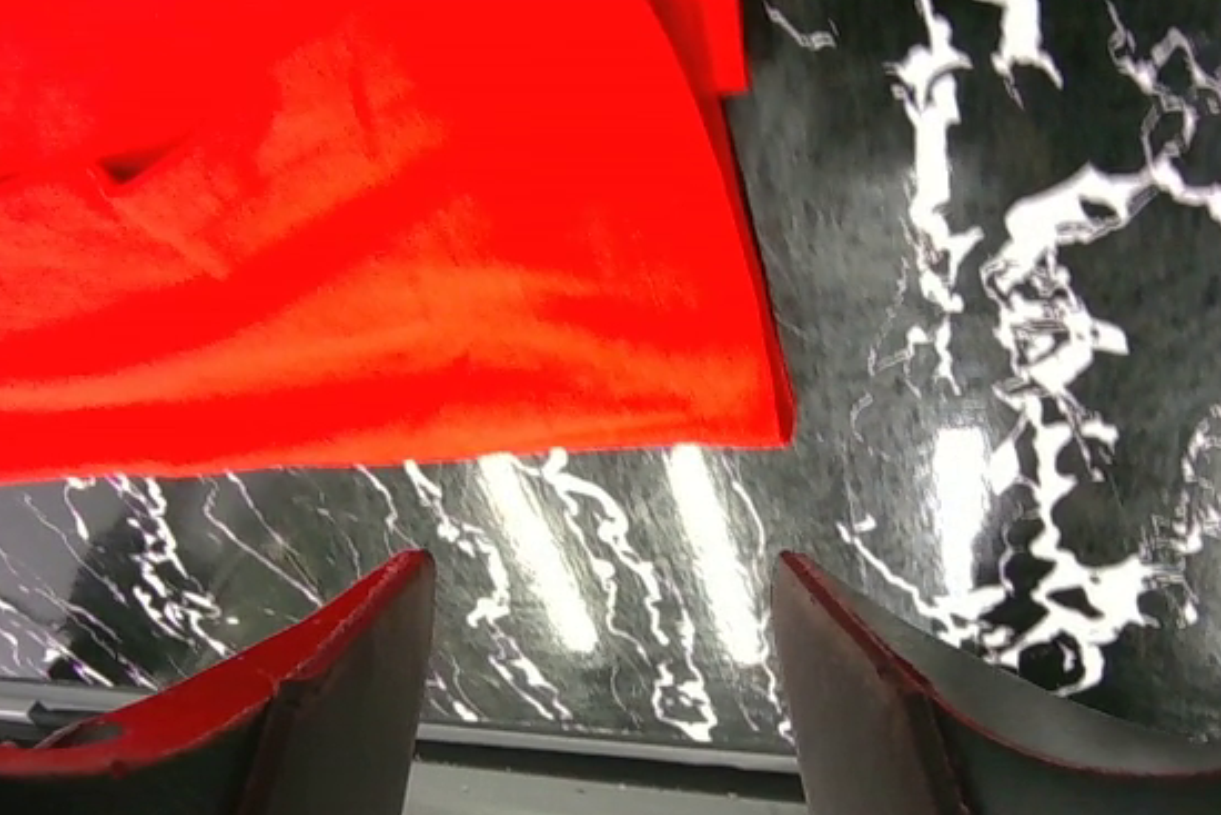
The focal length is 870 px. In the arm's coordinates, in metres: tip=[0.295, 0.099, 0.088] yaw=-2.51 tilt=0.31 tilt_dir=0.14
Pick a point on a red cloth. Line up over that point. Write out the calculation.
Red cloth: pixel (307, 189)
Where the gripper would land: (686, 341)
Error right in the picture ≈ -0.089 m
Error up in the picture ≈ 0.029 m
Picture right, in the arm's axes = (cos(yaw), sin(yaw)) = (cos(-2.51), sin(-2.51)) = (-0.807, -0.590)
Picture up, in the arm's axes = (-sin(yaw), cos(yaw)) = (0.590, -0.807)
Move = error right × picture right + error up × picture up = -0.089 × (-0.807, -0.590) + 0.029 × (0.590, -0.807) = (0.089, 0.029) m
Target = tip + move = (0.295, 0.099) + (0.089, 0.029) = (0.384, 0.128) m
Length of the move = √(0.089² + 0.029²) = 0.094 m
Already lined up (within 0.02 m)? 0.094 ≥ 0.02, so no
